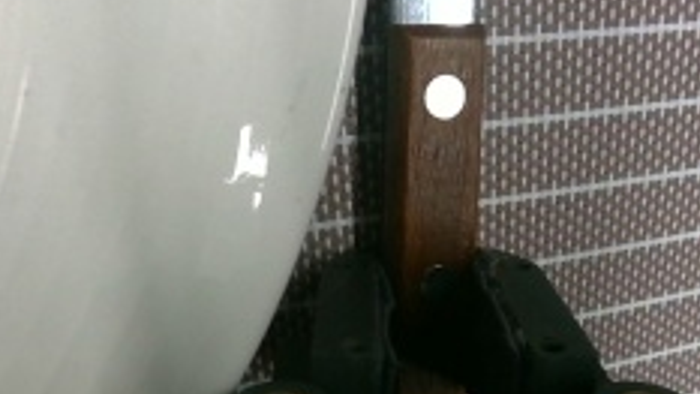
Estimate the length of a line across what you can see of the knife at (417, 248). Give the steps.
Physical size ~ 1.2 cm
Edge pixels: (385, 248), (475, 250)
Size in the image = sqrt((475 - 385)**2 + (250 - 248)**2) = 90 px
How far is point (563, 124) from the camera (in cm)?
10.7
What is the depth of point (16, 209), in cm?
6.0
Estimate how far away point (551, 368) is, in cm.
7.0
